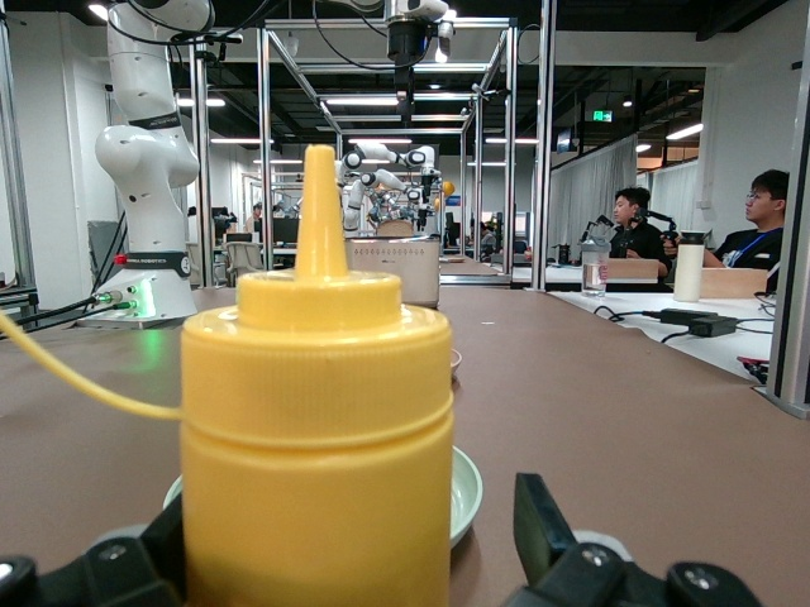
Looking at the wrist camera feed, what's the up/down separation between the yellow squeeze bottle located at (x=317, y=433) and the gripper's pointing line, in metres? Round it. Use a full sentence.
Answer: From the hand camera's perspective, the yellow squeeze bottle is offset from the gripper centerline by 0.05 m up.
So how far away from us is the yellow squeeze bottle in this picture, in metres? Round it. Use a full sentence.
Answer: The scene depth at the yellow squeeze bottle is 0.09 m.
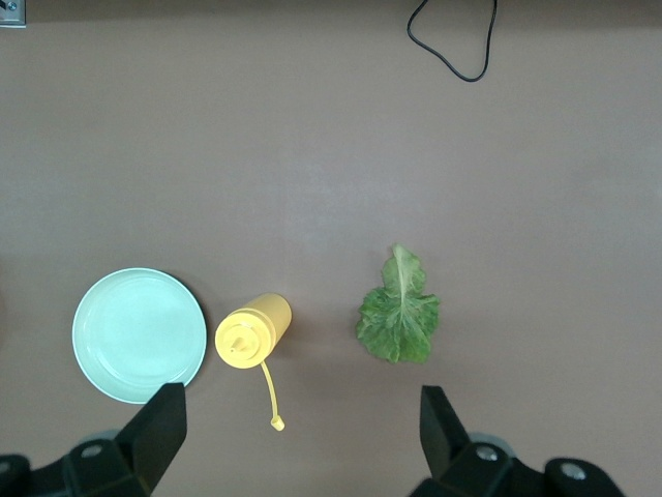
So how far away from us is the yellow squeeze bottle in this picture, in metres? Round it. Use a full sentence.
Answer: The scene depth at the yellow squeeze bottle is 0.42 m.
